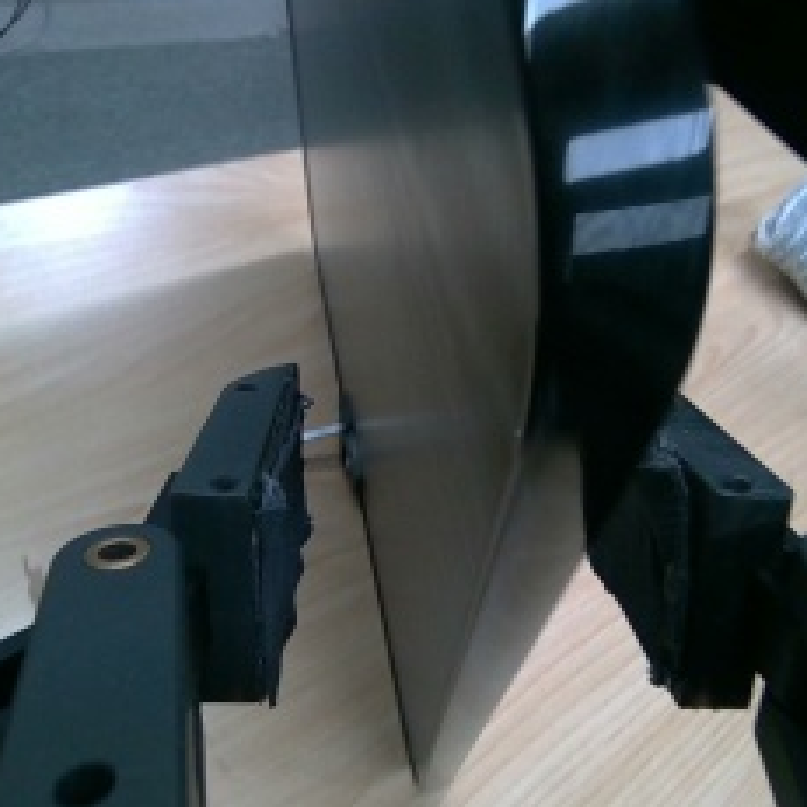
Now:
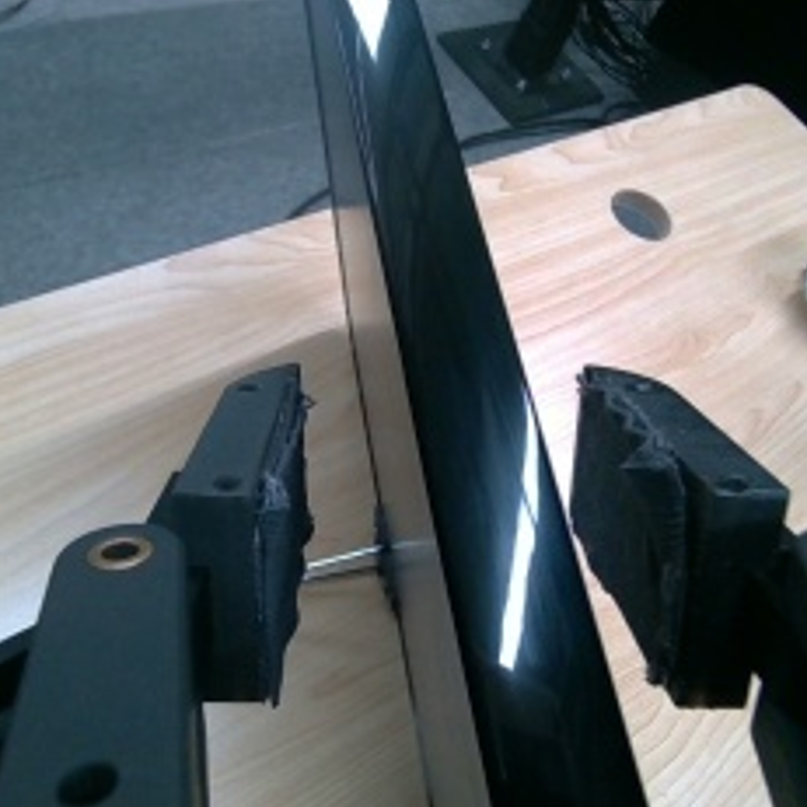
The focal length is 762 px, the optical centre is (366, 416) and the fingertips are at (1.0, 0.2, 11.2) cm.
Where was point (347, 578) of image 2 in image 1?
[311, 468]
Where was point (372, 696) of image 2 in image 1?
[334, 579]
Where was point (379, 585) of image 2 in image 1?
[343, 475]
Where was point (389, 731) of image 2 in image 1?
[353, 613]
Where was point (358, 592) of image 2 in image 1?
[321, 481]
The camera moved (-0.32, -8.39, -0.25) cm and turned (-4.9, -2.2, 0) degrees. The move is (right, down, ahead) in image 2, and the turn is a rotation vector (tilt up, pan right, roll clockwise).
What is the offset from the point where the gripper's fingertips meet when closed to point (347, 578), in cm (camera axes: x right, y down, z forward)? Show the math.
Same point in image 1: (311, 468)
Lens distortion: small
Corrected for the turn = (311, 468) rotated by (4.9, 2.2, 0) degrees = (340, 403)
Disparity in y = 403 - 578 = -175 px
Pixels from centre = 403 - 416 = -13 px
Depth = (focal length × move down - pixels from centre × move ahead) / disparity = (762 × (-8.39) - (-13) × (-0.25)) / (-175) = (-6393.18 - 3.25) / (-175) = -6396.43 / (-175) = 36.6 cm
Right of the camera = (x - centre x) × depth / focal length = (347 - 366) × 36.6 / 762 = -0.9 cm
Down from the camera = (y - centre y) × depth / focal length = (578 - 416) × 36.6 / 762 = 7.8 cm
From the fingertips = (right, down, depth) - fingertips = (-0.9, 7.8, 36.6) - (1.0, 0.2, 11.2) = (-1.9, 7.6, 25.4) cm
Between the fingers? no
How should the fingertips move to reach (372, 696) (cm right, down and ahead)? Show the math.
Same point in image 1: (334, 579)
Lens distortion: small
Corrected for the turn = (334, 579) rotated by (4.9, 2.2, 0) degrees = (364, 512)
Disparity in y = 512 - 696 = -184 px
Pixels from centre = 512 - 416 = 96 px
Depth = (focal length × move down - pixels from centre × move ahead) / disparity = (762 × (-8.39) - 96 × (-0.25)) / (-184) = (-6393.18 - (-24)) / (-184) = -6369.18 / (-184) = 34.6 cm
Right of the camera = (x - centre x) × depth / focal length = (372 - 366) × 34.6 / 762 = 0.3 cm
Down from the camera = (y - centre y) × depth / focal length = (696 - 416) × 34.6 / 762 = 12.7 cm
From the fingertips = (right, down, depth) - fingertips = (0.3, 12.7, 34.6) - (1.0, 0.2, 11.2) = (-0.7, 12.5, 23.4) cm
Between the fingers? no
